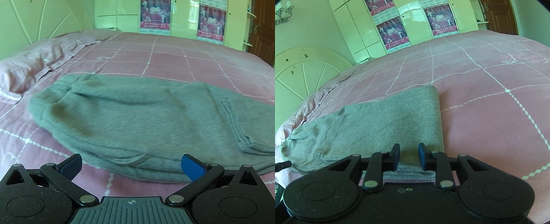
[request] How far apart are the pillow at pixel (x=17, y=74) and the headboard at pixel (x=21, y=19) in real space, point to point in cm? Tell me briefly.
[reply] Roughly 58.9 cm in a straight line.
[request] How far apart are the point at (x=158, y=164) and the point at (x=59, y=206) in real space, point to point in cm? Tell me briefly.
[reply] Roughly 11.2 cm in a straight line.
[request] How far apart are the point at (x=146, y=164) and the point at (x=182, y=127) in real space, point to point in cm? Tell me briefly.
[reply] Roughly 9.6 cm in a straight line.
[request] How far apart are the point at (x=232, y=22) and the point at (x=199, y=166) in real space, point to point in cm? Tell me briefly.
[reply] Roughly 220.0 cm in a straight line.
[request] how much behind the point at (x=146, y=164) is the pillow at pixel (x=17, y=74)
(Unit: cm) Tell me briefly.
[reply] The gap is 18.1 cm.
